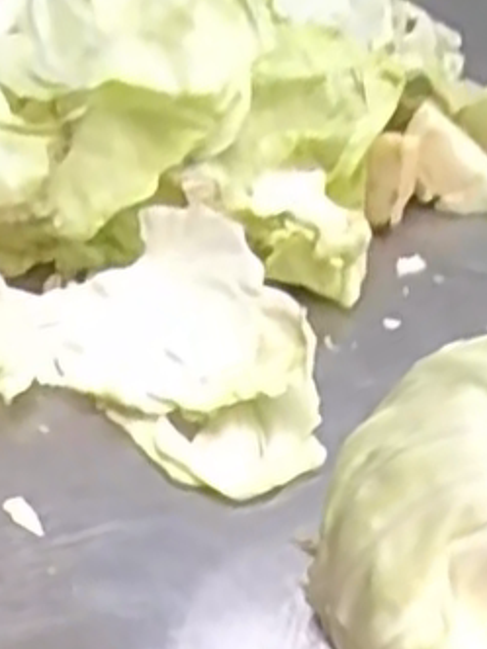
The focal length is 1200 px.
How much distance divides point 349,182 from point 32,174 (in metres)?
0.11

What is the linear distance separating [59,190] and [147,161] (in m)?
0.03

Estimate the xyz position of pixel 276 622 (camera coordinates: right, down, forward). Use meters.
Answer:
(0.009, 0.076, 0.300)

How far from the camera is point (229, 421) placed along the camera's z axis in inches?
13.71

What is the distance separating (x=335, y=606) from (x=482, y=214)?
21.2 centimetres

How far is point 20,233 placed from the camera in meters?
0.38

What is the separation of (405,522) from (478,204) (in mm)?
208

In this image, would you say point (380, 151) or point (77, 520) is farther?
point (380, 151)

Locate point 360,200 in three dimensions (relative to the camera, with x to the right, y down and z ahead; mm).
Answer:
(41, -43, 432)

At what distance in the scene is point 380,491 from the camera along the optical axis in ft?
0.91

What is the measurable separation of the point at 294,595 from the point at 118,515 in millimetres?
54

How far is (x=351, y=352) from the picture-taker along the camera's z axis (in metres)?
0.39

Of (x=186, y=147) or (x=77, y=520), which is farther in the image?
(x=186, y=147)

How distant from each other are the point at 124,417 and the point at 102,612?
2.65 inches

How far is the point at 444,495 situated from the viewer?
266 mm

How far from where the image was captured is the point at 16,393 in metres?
0.35

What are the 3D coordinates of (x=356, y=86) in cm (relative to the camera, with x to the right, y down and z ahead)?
(4.1, -8.4, 44.8)

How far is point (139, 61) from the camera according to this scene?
0.41 m

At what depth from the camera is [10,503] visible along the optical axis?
32.4 cm

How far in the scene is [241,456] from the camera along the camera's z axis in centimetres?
34.9
